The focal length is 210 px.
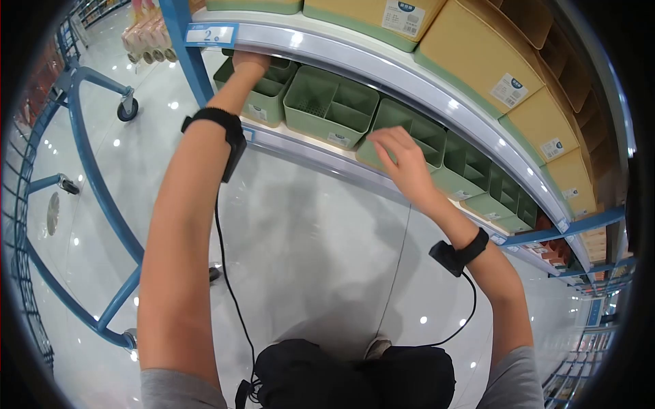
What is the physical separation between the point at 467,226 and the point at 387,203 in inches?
13.84

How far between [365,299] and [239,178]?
0.47 m

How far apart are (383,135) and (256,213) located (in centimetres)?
37.7

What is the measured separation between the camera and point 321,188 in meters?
0.57

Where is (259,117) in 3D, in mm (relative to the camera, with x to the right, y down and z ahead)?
(-139, -192, 419)

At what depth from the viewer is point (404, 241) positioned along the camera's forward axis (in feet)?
1.89

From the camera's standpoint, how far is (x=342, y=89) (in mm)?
384

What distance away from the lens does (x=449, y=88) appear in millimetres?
196

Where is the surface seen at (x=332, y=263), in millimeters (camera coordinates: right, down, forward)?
(28, 150, 533)

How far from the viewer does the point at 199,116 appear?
187 mm

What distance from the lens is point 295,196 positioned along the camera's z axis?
1.828ft

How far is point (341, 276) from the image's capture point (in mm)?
524

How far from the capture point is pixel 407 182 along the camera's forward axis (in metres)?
0.27

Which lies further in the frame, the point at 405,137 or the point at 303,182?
the point at 303,182

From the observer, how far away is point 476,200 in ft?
1.45

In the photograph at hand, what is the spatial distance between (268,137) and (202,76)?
212 mm

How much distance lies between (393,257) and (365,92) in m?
0.43

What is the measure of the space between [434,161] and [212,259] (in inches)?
22.17

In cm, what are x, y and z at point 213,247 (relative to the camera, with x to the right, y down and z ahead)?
(-28.2, 10.7, 48.4)

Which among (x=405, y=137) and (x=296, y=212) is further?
(x=296, y=212)
